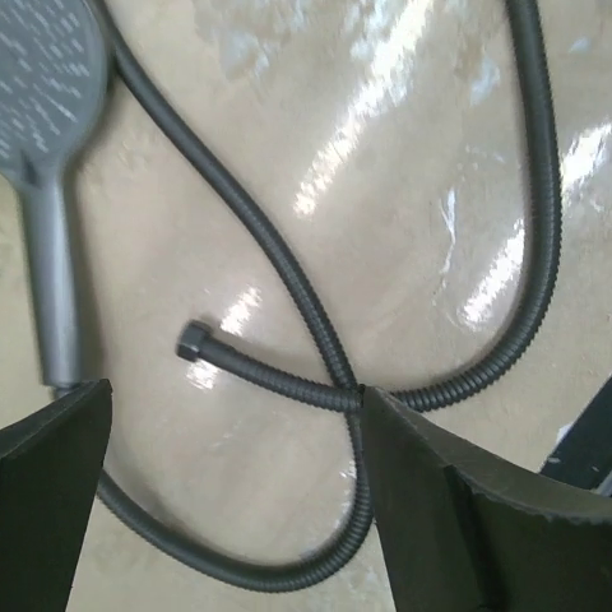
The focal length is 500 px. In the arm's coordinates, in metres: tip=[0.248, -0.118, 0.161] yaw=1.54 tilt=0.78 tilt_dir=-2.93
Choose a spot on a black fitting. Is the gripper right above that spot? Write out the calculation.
Black fitting: pixel (196, 332)
Where the gripper would land: (301, 329)
Error right in the image ≈ -0.057 m
Error up in the image ≈ -0.001 m
Image right, in the arm's axes = (cos(yaw), sin(yaw)) = (cos(1.54), sin(1.54)) = (0.031, 1.000)
Image up, in the arm's axes = (-sin(yaw), cos(yaw)) = (-1.000, 0.031)
Move = error right · image right + error up · image up = -0.057 · (0.031, 1.000) + (-0.001) · (-1.000, 0.031) = (-0.001, -0.057) m
Goal = tip + move = (0.248, -0.118) + (-0.001, -0.057) = (0.247, -0.175) m
Distance to move = √((-0.001)² + (-0.057)²) = 0.057 m
Lined up (within 0.02 m)? 0.057 ≥ 0.02, so no
